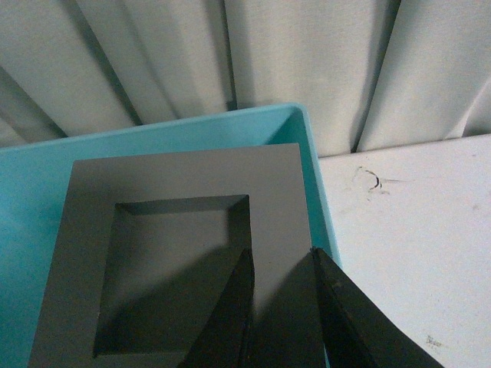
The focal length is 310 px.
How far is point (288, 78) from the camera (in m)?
0.226
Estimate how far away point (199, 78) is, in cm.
22.2
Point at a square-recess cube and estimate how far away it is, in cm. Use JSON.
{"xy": [157, 228], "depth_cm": 11.1}
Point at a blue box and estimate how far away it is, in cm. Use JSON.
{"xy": [34, 172], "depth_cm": 26.6}
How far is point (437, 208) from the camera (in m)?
0.267
